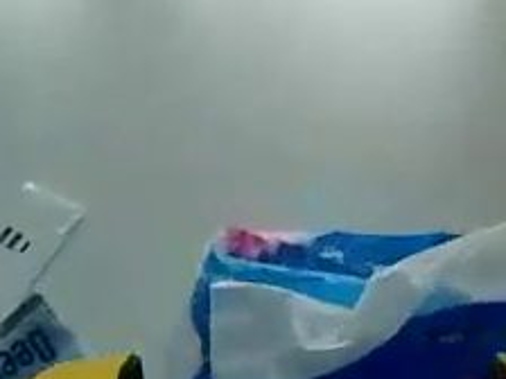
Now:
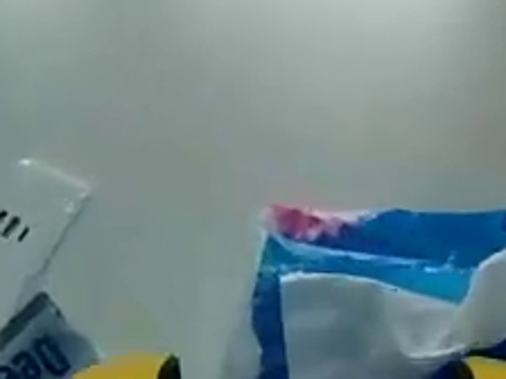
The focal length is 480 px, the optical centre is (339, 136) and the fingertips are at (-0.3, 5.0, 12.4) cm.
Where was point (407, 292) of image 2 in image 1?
[311, 298]
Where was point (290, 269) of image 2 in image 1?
[222, 278]
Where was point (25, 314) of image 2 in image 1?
[21, 312]
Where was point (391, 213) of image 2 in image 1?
[330, 235]
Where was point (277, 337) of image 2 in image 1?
[207, 332]
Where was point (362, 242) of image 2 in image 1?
[298, 258]
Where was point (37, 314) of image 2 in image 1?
[30, 312]
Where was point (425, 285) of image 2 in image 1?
[328, 293]
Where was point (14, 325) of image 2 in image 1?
[12, 320]
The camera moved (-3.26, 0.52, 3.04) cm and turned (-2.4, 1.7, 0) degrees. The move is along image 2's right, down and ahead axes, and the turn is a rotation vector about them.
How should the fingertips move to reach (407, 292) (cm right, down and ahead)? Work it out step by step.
In image 1: (311, 298)
Lens distortion: small
With the camera's turn undone = (311, 298) rotated by (2.4, -1.7, 0) degrees = (297, 276)
Disparity in x = 297 - 407 = -110 px
Pixels from centre = 297 - 339 = -42 px
Depth = (focal length × move right - pixels from centre × move ahead) / disparity = (480 × (-3.26) - (-42) × 3.04) / (-110) = (-1564.8 - (-127.68)) / (-110) = -1437.12 / (-110) = 13.1 cm
Right of the camera ≈ 1.9 cm
Down from the camera ≈ 4.4 cm
From the fingertips = (right, down, depth) - fingertips = (1.9, 4.4, 13.1) - (-0.3, 5.0, 12.4) = (2.2, -0.6, 0.7) cm
If I closed now, would that point be between the fingertips? maybe
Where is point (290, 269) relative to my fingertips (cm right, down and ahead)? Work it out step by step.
In image 1: (222, 278)
Lens distortion: small
With the camera's turn undone = (222, 278) rotated by (2.4, -1.7, 0) degrees = (208, 257)
Disparity in x = 208 - 290 = -82 px
Pixels from centre = 208 - 339 = -131 px
Depth = (focal length × move right - pixels from centre × move ahead) / disparity = (480 × (-3.26) - (-131) × 3.04) / (-82) = (-1564.8 - (-398.24)) / (-82) = -1166.56 / (-82) = 14.2 cm
Right of the camera = (x - centre x) × depth / focal length = (290 - 339) × 14.2 / 480 = -1.4 cm
Down from the camera = (y - centre y) × depth / focal length = (269 - 136) × 14.2 / 480 = 3.9 cm
From the fingertips = (right, down, depth) - fingertips = (-1.4, 3.9, 14.2) - (-0.3, 5.0, 12.4) = (-1.1, -1.1, 1.8) cm
If I closed now, would that point be between the fingertips? no
